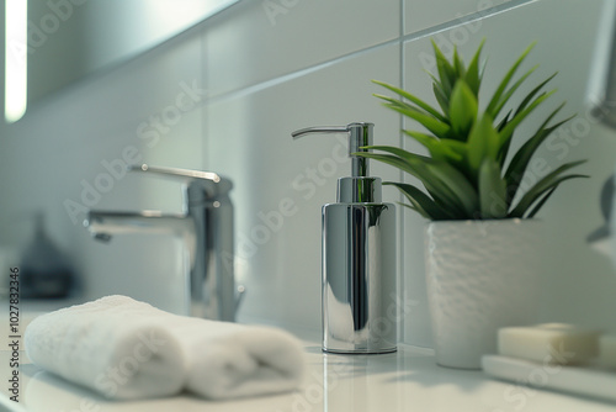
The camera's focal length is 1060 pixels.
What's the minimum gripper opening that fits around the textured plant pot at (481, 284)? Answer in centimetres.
8.7 centimeters wide.

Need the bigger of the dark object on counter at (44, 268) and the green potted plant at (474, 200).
The green potted plant is physically larger.

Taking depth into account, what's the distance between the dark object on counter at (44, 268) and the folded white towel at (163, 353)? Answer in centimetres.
About 110.7 centimeters, straight-line.

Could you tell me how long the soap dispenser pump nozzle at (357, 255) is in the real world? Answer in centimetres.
19.0 centimeters.

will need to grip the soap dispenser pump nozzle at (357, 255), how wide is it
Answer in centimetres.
Around 5.9 centimeters across.

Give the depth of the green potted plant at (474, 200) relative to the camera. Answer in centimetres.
Maybe 77.9 centimeters.

